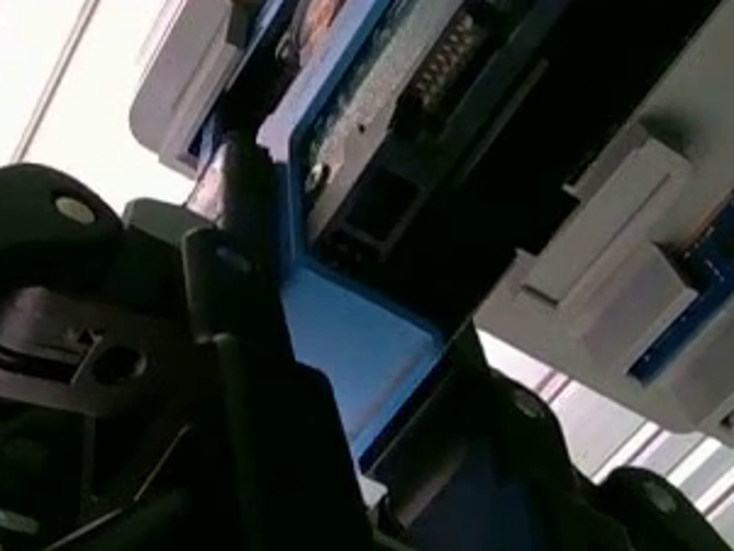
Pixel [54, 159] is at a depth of 26.7 centimeters.
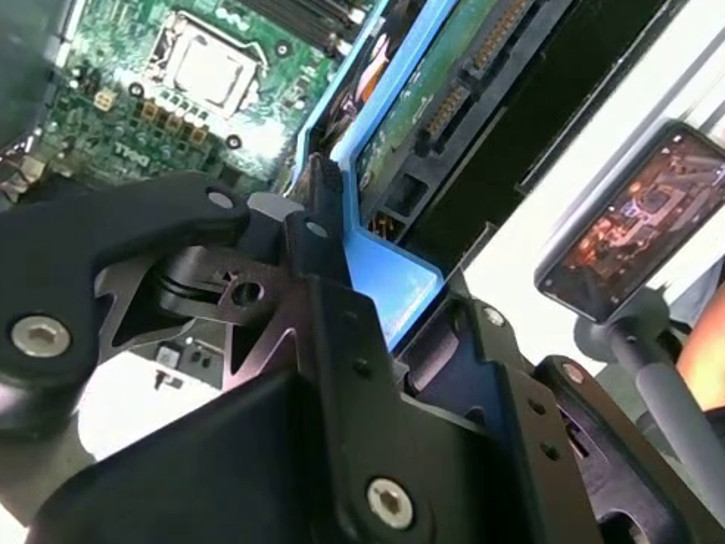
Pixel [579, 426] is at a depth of 11.3 centimeters.
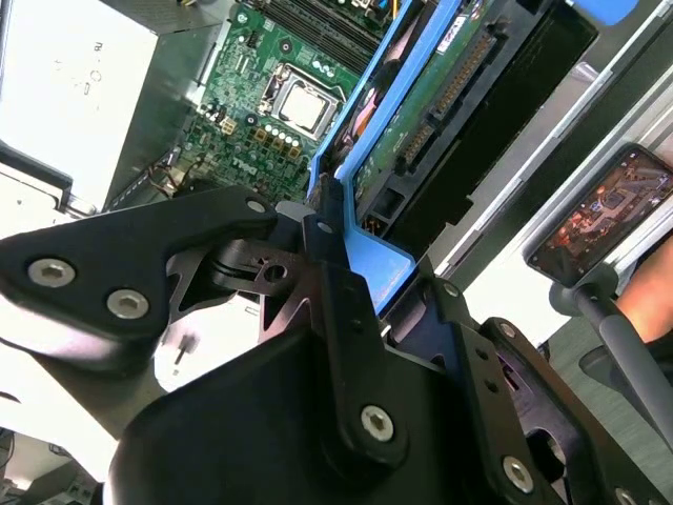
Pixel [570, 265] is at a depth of 48.6 centimeters.
